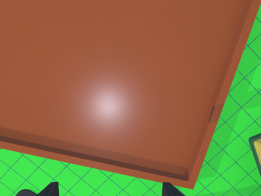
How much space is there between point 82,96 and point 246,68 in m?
0.144

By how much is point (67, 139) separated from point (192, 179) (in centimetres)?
11.9

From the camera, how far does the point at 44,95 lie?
0.550 ft

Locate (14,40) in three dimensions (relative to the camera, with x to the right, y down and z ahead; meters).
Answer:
(-0.096, -0.048, 0.155)

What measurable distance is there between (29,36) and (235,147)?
209 millimetres

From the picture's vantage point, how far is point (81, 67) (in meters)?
0.166

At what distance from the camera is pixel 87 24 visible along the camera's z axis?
159mm

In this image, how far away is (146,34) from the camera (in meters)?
0.166

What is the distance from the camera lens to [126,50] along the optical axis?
0.167 m

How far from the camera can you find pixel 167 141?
19.0 cm

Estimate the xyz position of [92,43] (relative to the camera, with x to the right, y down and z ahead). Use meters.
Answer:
(-0.031, -0.045, 0.163)

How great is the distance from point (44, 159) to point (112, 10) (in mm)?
147

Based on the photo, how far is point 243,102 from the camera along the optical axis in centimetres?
19.2

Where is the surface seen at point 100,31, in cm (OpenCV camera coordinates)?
(-2.5, -5.4, 16.1)

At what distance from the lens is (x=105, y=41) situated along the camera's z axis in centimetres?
16.3

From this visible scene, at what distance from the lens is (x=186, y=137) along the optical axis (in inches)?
7.51
